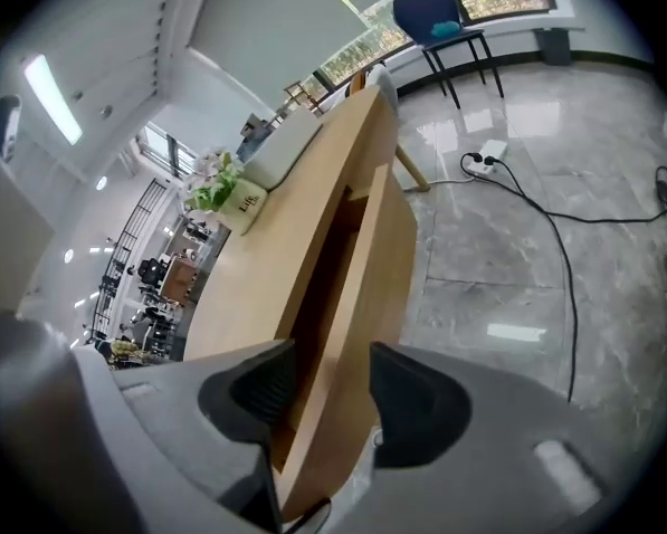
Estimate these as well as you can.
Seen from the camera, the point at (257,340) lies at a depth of 14.9 cm.
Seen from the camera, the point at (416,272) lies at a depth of 54.0 cm.
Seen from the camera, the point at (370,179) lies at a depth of 25.4 cm.
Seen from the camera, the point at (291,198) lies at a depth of 25.9 cm.
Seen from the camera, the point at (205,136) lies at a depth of 234.6 cm.
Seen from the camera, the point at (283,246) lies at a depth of 19.7 cm.
